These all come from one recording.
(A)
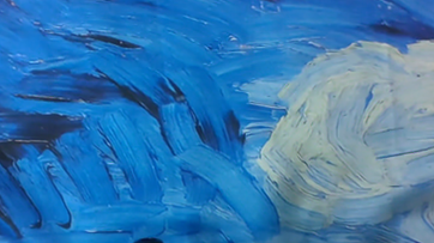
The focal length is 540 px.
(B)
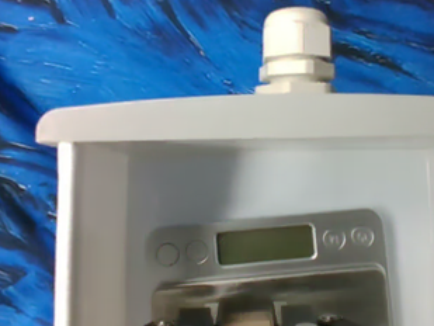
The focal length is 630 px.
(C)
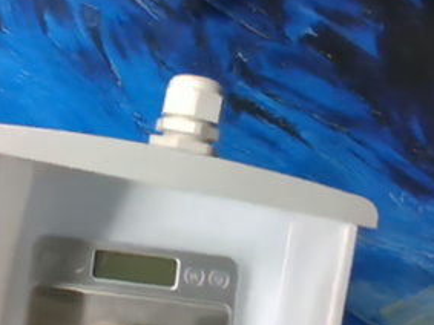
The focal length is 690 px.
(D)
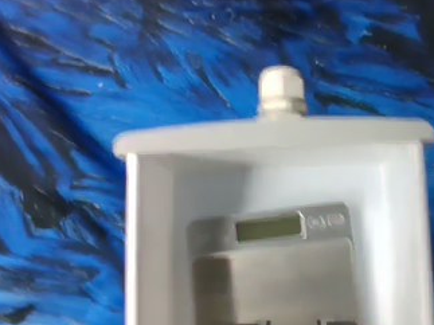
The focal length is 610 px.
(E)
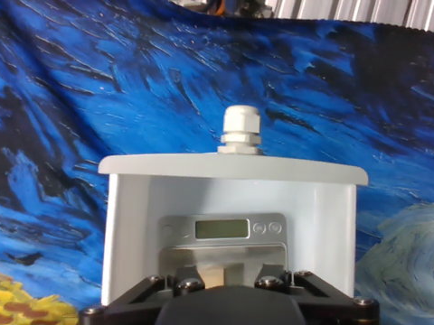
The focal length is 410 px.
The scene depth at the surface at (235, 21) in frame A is 45 centimetres.
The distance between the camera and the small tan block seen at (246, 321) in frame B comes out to 27 centimetres.
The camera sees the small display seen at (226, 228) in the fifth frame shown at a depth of 32 centimetres.
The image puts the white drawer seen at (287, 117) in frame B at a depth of 21 centimetres.
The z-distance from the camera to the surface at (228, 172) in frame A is 44 centimetres.
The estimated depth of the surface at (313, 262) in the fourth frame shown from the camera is 37 centimetres.
